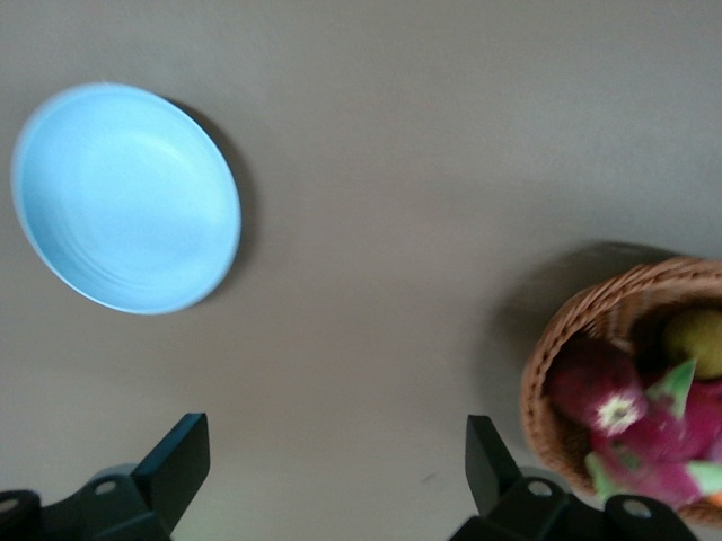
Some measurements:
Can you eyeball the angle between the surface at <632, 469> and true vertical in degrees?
44 deg
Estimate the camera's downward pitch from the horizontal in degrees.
73 deg
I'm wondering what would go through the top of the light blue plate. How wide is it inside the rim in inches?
7.4 in
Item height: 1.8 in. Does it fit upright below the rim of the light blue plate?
No
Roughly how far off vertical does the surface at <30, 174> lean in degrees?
49 deg
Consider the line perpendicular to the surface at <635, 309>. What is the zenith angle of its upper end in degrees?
8 deg
